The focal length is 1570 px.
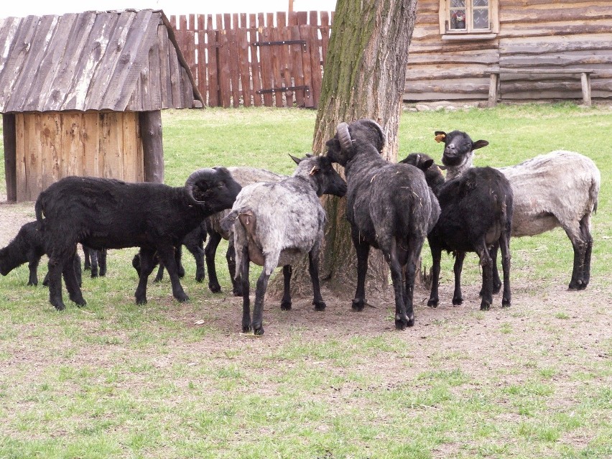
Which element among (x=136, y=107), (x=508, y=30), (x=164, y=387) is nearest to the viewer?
(x=164, y=387)

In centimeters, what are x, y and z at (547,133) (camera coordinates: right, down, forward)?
(558, -222, 3625)

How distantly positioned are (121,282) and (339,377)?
24.6 ft

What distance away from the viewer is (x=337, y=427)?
1006 centimetres

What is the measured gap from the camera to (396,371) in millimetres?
12196

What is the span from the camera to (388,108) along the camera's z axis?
16.9 metres

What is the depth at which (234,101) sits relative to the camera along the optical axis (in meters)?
45.9

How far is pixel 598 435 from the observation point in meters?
9.66

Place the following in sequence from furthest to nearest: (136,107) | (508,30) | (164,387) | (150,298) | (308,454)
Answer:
(508,30), (136,107), (150,298), (164,387), (308,454)

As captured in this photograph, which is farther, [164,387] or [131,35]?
[131,35]

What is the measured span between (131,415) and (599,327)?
5297 mm

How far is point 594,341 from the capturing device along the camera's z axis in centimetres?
1335

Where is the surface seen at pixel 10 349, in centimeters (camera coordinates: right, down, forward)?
(-253, 103, 1345)

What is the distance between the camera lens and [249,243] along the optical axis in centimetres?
1448

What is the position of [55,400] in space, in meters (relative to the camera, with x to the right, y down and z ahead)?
(-1.76, 1.20, 11.05)

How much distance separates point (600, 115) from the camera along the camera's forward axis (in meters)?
39.6

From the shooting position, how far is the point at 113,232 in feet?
53.1

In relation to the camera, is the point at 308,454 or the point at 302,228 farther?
the point at 302,228

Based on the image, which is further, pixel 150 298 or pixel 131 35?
pixel 131 35

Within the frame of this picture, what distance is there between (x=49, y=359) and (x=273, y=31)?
3238cm

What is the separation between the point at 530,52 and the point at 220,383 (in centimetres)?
3213

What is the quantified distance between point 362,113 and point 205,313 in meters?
2.73

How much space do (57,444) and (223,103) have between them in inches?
1438
